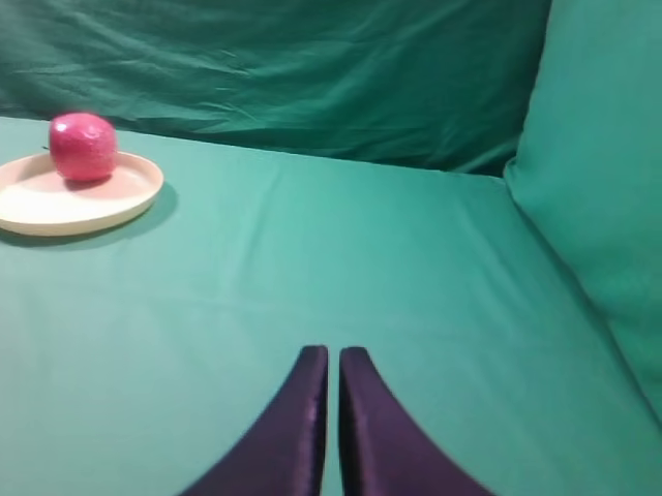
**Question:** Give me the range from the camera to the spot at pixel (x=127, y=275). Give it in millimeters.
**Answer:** 455 millimeters

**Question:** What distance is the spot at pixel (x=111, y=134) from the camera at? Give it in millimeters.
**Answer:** 578 millimeters

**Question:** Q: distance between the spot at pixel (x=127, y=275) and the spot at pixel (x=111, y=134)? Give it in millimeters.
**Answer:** 204 millimeters

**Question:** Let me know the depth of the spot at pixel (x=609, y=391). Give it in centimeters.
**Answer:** 38.3 centimeters

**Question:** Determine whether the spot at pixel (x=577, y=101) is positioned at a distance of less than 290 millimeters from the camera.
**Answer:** nope

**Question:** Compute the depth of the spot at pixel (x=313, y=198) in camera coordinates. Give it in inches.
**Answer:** 24.0 inches

